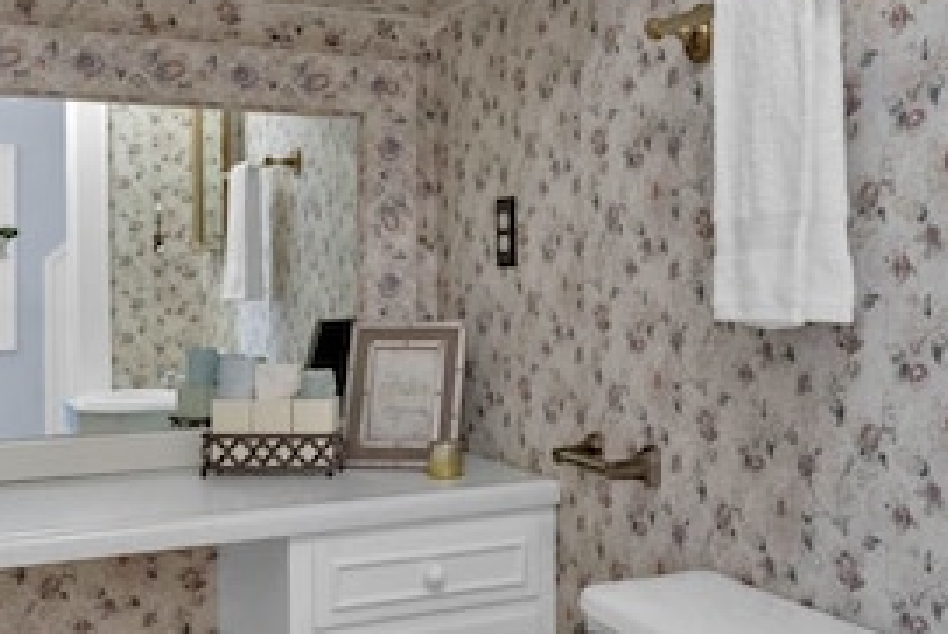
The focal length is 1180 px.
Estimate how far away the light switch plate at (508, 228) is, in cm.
235.2
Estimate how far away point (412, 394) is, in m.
2.428
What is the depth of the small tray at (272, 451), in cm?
229.1
